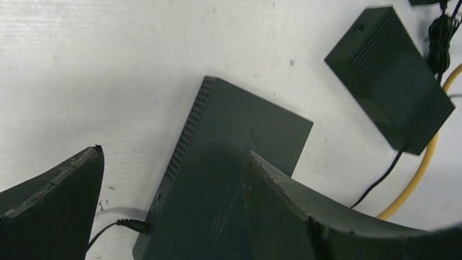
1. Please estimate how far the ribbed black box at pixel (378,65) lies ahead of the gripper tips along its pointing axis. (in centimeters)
14.1
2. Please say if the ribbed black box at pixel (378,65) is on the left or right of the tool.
right
